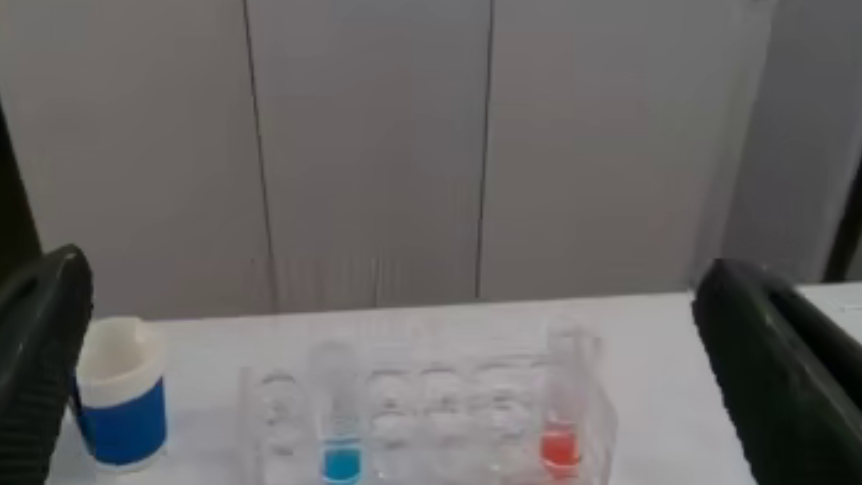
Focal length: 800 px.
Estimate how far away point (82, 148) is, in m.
1.293
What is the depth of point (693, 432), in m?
0.571
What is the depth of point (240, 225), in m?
1.466
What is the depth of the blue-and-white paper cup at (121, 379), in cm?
57.6
